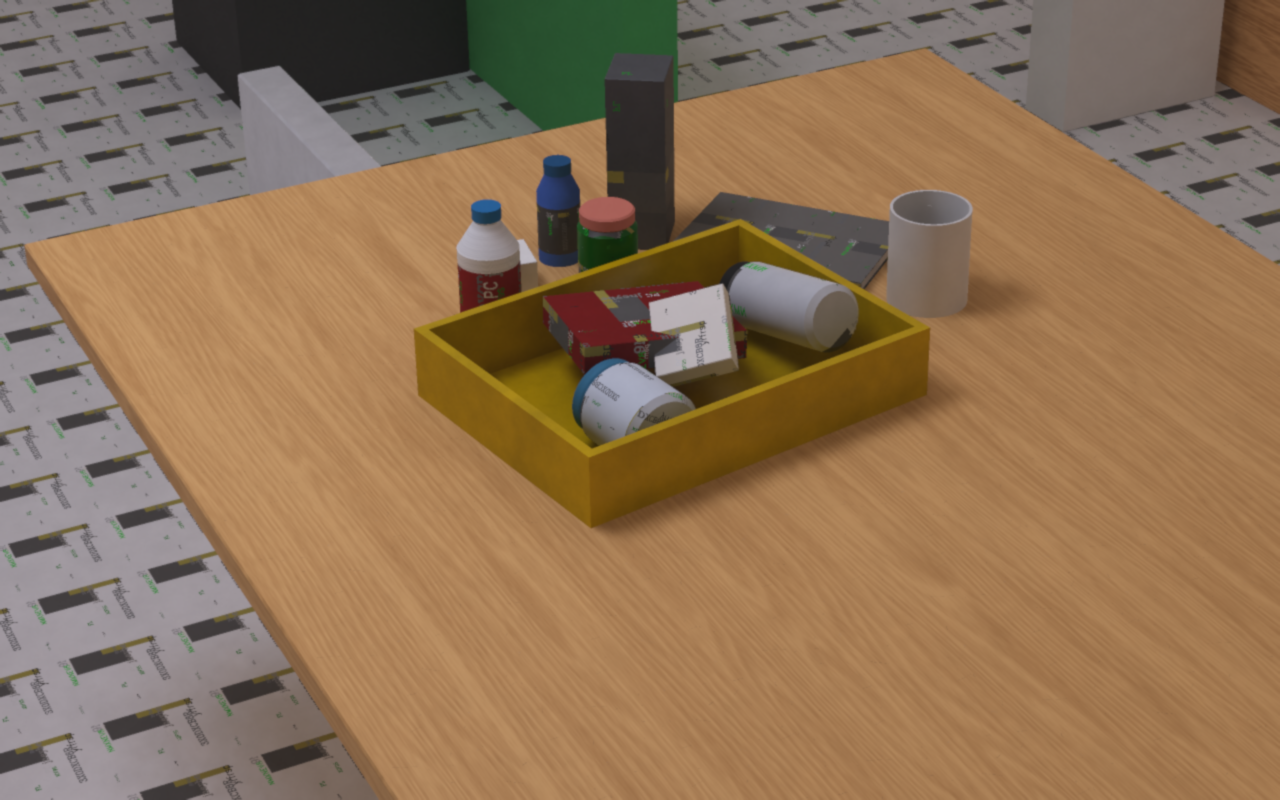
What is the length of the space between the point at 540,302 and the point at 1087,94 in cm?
237.4

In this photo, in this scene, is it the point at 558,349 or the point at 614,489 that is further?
the point at 558,349

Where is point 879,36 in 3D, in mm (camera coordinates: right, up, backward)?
(486, 737, -5072)

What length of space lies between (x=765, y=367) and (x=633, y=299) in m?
0.150

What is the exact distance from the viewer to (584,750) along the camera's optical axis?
1.974 m

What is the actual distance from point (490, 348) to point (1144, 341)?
2.174 feet

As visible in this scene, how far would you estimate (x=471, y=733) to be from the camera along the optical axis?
78.55 inches

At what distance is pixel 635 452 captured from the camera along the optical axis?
2246mm

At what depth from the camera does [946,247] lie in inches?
100.36

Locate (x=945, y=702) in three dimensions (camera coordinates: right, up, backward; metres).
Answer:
(0.247, -0.244, -2.021)

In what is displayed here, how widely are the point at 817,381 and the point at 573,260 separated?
446 millimetres

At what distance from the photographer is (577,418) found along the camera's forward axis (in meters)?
2.349

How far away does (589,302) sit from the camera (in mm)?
2462

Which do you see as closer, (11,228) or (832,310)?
(832,310)

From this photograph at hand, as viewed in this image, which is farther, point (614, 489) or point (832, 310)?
point (832, 310)

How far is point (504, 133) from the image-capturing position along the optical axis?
184.33 inches

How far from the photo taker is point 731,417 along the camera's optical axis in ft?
7.548

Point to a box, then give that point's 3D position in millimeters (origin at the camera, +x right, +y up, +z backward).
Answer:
[695, 335], at (53, 61, -2374)
